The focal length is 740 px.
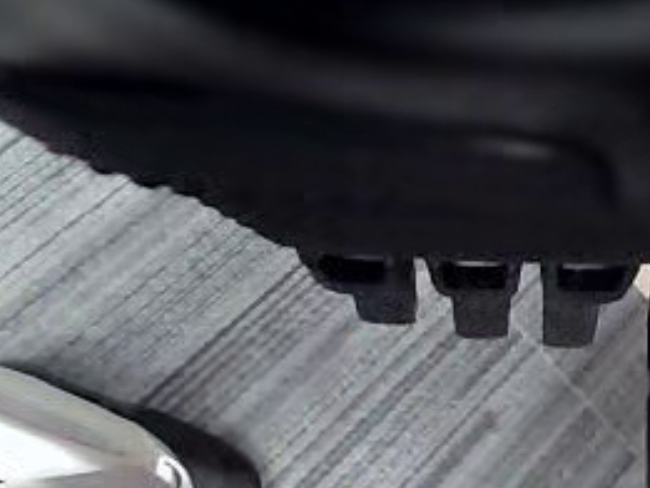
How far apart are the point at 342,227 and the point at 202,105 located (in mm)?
21

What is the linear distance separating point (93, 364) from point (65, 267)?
71 millimetres

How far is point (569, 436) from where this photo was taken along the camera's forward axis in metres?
0.615

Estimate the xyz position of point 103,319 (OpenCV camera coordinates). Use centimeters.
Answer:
(-15.4, 5.9, 59.7)

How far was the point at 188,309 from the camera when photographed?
605 mm

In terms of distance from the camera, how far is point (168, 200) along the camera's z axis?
0.622 m

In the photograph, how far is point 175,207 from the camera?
0.621m

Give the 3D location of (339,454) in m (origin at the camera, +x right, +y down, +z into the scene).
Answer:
(0.007, 0.165, 0.590)

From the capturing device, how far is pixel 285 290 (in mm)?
616

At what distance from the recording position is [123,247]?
61.1 cm

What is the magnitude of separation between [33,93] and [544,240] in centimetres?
4.0

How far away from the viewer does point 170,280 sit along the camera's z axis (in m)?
0.609

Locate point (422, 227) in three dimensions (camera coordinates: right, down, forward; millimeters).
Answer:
(9, -2, 71)

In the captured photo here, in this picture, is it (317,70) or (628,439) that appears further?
(628,439)

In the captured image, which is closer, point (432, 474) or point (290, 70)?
point (290, 70)

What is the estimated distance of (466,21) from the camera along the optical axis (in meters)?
0.048

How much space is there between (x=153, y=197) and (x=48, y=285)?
3.72 inches

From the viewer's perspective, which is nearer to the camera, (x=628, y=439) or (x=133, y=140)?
(x=133, y=140)

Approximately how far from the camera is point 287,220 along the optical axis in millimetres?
77

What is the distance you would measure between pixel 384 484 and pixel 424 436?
5.1 centimetres

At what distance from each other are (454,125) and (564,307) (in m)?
0.076
